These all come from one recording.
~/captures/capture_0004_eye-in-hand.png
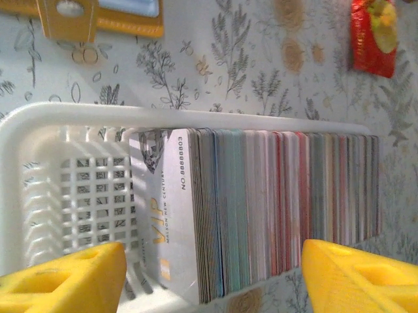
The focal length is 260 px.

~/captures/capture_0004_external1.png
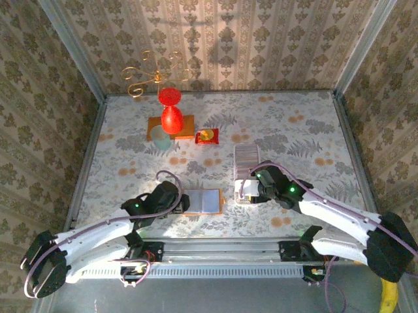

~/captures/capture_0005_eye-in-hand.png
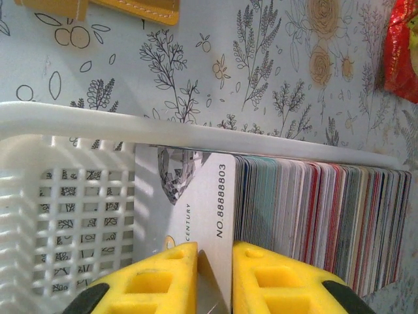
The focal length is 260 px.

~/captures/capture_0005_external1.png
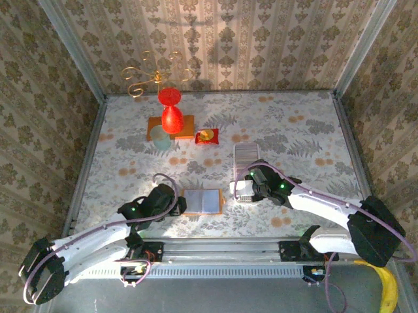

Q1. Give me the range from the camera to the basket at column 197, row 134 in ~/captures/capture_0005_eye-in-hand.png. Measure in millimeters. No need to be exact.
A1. 101 mm

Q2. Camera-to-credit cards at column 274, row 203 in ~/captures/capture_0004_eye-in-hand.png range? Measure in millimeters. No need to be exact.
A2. 144 mm

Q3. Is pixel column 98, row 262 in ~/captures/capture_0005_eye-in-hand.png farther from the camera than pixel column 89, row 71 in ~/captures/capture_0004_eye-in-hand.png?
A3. No

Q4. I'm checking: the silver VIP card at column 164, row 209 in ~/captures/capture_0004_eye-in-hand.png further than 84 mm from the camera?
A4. Yes

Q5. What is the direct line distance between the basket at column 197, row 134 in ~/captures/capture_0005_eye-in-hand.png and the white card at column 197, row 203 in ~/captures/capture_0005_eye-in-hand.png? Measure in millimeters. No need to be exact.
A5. 27 mm

